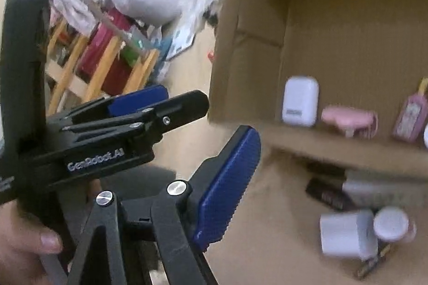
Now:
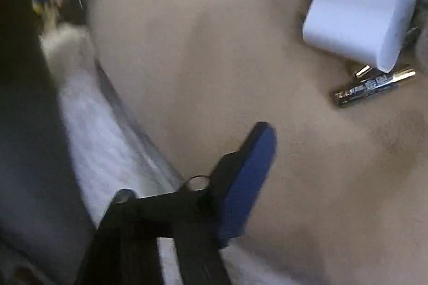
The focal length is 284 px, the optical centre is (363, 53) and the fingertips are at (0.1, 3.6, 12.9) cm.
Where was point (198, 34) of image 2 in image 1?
[268, 269]
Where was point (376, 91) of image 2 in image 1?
[376, 265]
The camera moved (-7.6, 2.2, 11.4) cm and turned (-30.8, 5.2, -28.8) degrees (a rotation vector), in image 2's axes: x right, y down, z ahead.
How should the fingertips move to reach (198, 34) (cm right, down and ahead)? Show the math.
Match in image 1: (268, 269)
Lens distortion: too large to triangulate
Depth ≈ 15.9 cm
Right of the camera ≈ -10.6 cm
Down from the camera ≈ -1.2 cm
Offset = (right, down, depth) - fingertips = (-10.6, -1.2, 15.9) - (0.1, 3.6, 12.9) = (-10.7, -4.8, 3.0) cm
If I closed now, would that point be between the fingertips? no
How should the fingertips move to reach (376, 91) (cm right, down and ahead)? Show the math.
Match in image 1: (376, 265)
Lens distortion: too large to triangulate
Depth ≈ 14.3 cm
Right of the camera = (x - centre x) * depth / focal length = (376 - 363) * 14.3 / 284 = 0.7 cm
Down from the camera = (y - centre y) * depth / focal length = (91 - 53) * 14.3 / 284 = 1.9 cm
Offset = (right, down, depth) - fingertips = (0.7, 1.9, 14.3) - (0.1, 3.6, 12.9) = (0.6, -1.7, 1.4) cm
If I closed now, would that point be between the fingertips? no
